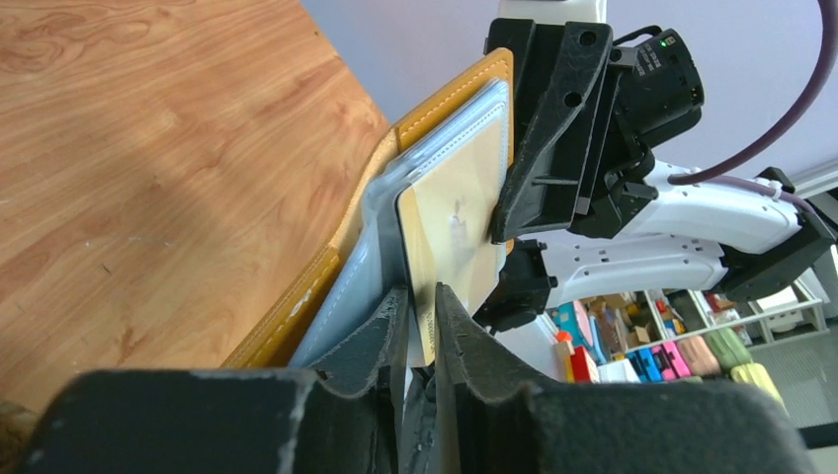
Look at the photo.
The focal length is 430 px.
Measured sideways from the fingers, the position of the card holder at column 297, row 305 is 29 mm left.
The fingertips would come level with the tan-gold credit card at column 460, row 217 after a forward move of 19 mm.
With respect to the gripper tips, the lateral displacement of the tan-gold credit card at column 460, row 217 is 13 mm right.
